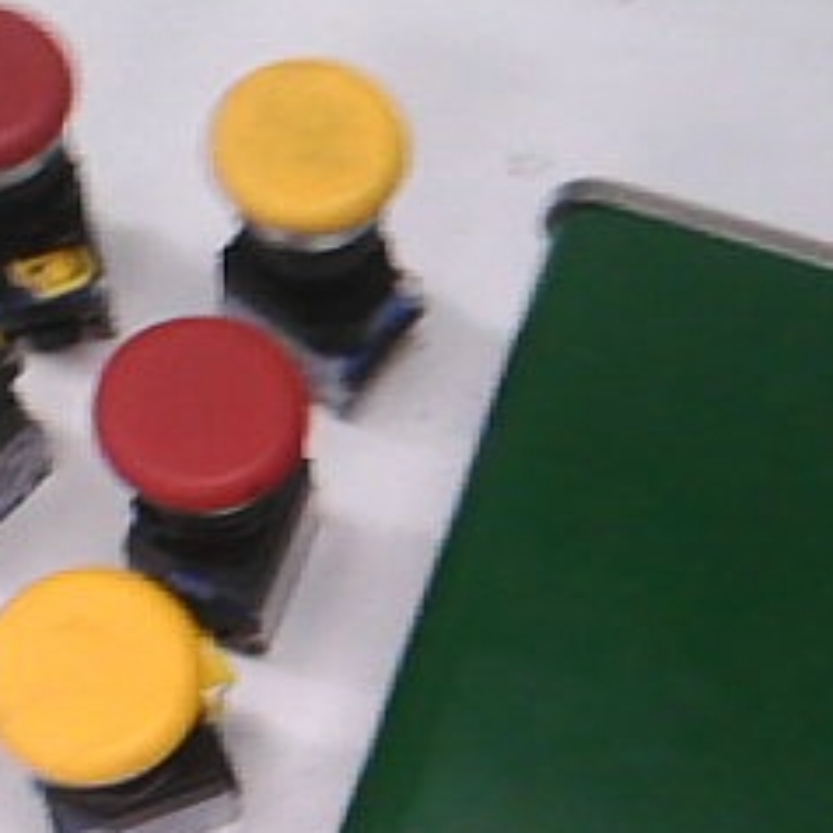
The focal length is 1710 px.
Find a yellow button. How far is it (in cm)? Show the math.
Location: (309, 141)
Opposite edges: (211, 147), (407, 147)
Size in the image = 407 - 211 = 196 px
True size ≈ 3.6 cm
Depth = focal length · true size / size in the image = 1710 · 3.6 / 196 = 31.4 cm
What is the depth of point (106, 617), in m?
0.286
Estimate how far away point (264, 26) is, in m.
0.420
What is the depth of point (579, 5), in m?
0.421
